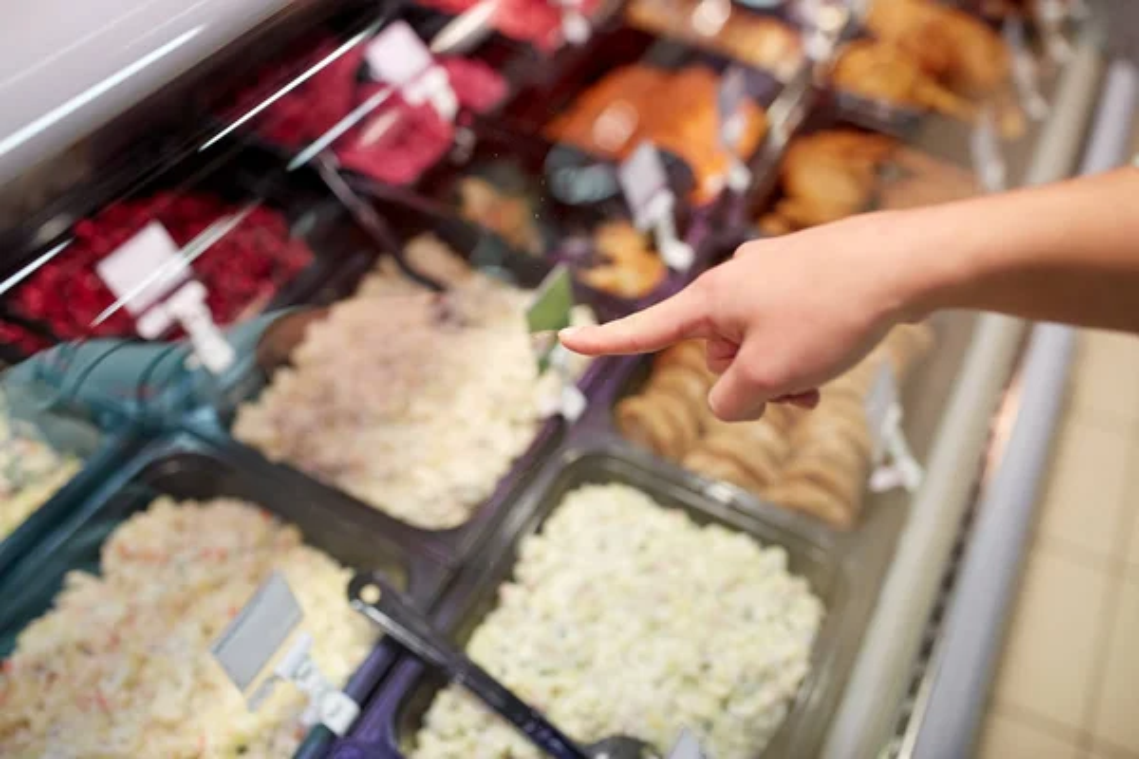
Need depth of the green price tag at 549,312 from the camera.
A: 4588mm
B: 2671mm
C: 1554mm
D: 905mm
Answer: D
